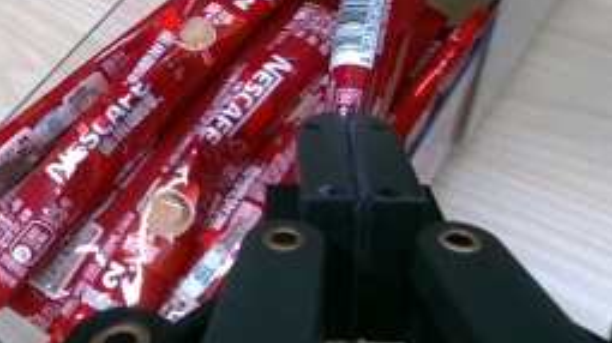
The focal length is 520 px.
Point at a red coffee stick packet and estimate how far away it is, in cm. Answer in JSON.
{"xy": [94, 157], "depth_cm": 15.6}
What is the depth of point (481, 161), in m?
0.224
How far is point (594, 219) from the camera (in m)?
0.205
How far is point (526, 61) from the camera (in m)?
0.255
